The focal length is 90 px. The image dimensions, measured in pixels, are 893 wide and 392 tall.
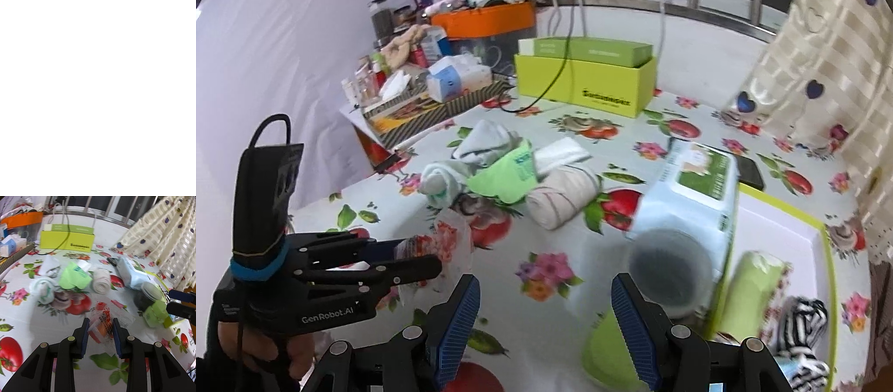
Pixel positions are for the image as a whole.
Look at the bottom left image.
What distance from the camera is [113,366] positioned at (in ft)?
0.372

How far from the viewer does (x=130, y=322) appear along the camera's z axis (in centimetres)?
13.7

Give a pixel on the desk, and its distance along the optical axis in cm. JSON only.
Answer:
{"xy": [40, 324], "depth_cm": 13.1}

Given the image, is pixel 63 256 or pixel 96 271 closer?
pixel 96 271

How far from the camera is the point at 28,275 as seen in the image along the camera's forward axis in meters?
0.201

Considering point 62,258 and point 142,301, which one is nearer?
point 142,301

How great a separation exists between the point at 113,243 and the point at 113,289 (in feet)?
1.425

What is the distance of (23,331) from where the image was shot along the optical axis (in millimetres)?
110

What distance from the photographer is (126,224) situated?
0.450 metres

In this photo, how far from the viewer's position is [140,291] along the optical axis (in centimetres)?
21.5

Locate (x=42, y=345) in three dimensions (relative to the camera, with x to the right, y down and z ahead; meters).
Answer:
(-0.048, 0.043, 0.059)

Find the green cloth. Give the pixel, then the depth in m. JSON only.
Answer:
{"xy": [75, 277], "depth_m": 0.209}

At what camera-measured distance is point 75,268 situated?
220mm

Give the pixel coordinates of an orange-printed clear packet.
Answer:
(102, 326)

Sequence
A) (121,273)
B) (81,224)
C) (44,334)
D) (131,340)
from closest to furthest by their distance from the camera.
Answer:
1. (131,340)
2. (44,334)
3. (121,273)
4. (81,224)

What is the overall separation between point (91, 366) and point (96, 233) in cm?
61.6

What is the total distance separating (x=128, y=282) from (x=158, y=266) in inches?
21.46

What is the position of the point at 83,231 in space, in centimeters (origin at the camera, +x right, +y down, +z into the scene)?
(-6.3, -26.7, 33.3)

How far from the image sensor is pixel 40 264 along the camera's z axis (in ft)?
0.819

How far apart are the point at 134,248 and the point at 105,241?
0.198m
